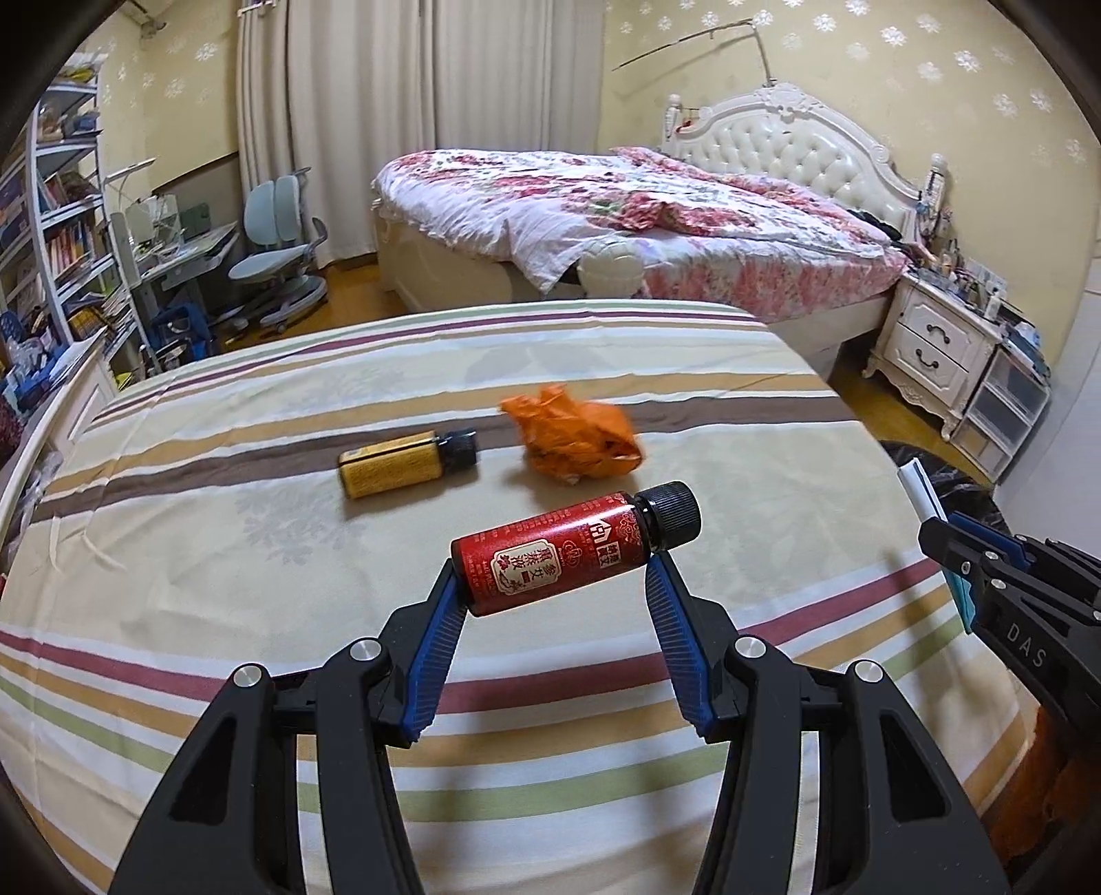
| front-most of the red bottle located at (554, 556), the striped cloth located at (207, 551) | the red bottle |
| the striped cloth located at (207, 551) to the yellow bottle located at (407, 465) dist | 13 centimeters |
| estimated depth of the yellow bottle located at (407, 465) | 19 centimeters |
